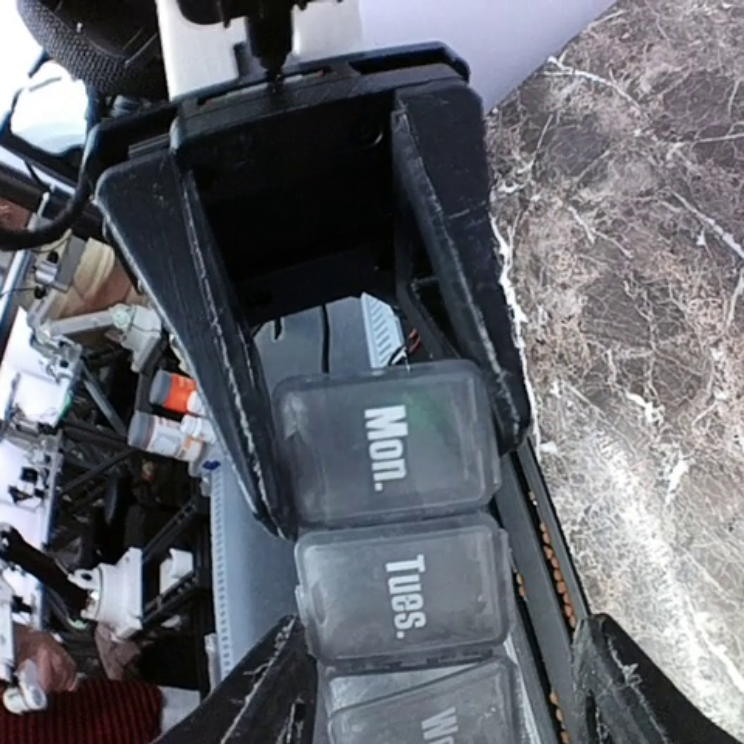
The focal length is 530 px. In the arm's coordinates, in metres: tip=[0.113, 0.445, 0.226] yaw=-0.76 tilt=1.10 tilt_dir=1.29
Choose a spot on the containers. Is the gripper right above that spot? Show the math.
Containers: at (388, 510)
Going straight down, the gripper lands at: (444, 642)
Offset right in the picture ≈ 0.001 m
Offset up in the picture ≈ 0.024 m
Picture right, in the arm's axes = (cos(yaw), sin(yaw)) = (cos(-0.76), sin(-0.76)) = (0.725, -0.689)
Picture up, in the arm's axes = (-sin(yaw), cos(yaw)) = (0.689, 0.725)
Move = offset right · picture right + offset up · picture up = 0.001 · (0.725, -0.689) + 0.024 · (0.689, 0.725) = (0.017, 0.017) m
Goal = tip + move = (0.113, 0.445) + (0.017, 0.017) = (0.130, 0.462) m
Length of the move = √(0.017² + 0.017²) = 0.024 m
Lined up (within 0.02 m)? 0.024 ≥ 0.02, so no
